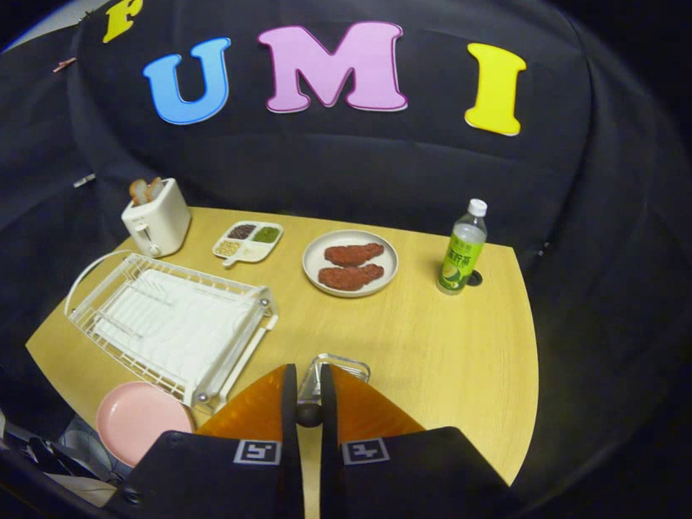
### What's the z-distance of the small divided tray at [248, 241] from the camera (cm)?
66.1 cm.

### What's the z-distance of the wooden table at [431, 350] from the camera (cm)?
40.5 cm.

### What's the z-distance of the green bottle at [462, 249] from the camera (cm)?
41.9 cm.

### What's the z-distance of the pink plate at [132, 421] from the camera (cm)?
30.6 cm.

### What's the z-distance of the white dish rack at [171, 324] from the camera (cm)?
47.8 cm.

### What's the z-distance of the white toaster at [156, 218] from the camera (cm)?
58.8 cm.

